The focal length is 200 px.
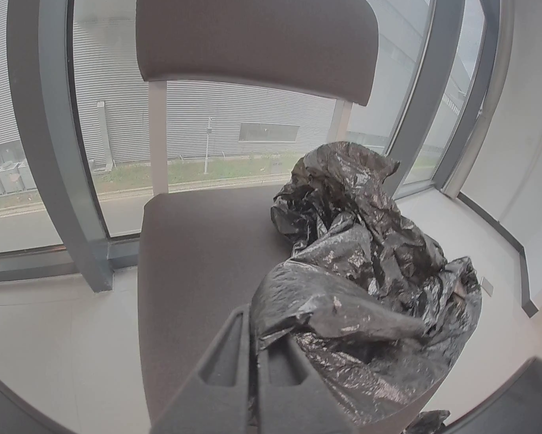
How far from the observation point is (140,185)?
515mm

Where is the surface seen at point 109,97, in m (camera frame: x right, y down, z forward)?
(-0.351, -0.260, 0.317)

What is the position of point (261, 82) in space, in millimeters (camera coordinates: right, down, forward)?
(-9, -182, 245)

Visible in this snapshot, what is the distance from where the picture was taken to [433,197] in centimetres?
158.2

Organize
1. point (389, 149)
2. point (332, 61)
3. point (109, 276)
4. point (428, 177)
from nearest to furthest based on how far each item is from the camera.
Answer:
1. point (332, 61)
2. point (109, 276)
3. point (389, 149)
4. point (428, 177)

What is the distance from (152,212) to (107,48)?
37.4cm

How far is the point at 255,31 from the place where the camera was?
0.191 meters

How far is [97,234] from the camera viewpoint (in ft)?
1.499

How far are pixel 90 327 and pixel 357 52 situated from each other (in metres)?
0.830

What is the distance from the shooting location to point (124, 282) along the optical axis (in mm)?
521

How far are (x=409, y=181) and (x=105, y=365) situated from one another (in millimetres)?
2011

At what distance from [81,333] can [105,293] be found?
135mm

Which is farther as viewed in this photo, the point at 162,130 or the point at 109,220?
the point at 109,220

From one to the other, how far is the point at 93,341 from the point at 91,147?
1.605 feet

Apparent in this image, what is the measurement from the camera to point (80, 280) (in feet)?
1.457

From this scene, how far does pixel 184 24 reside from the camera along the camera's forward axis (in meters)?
0.152

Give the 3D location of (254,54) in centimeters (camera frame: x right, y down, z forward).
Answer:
(-1.7, -20.3, 21.0)

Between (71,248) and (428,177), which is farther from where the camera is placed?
(428,177)

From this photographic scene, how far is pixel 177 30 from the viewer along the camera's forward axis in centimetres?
15.4

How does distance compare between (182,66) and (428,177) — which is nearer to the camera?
(182,66)

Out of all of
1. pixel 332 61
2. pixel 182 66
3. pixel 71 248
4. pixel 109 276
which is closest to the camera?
pixel 182 66

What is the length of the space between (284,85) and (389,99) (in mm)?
857

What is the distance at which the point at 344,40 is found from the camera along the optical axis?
24.3cm
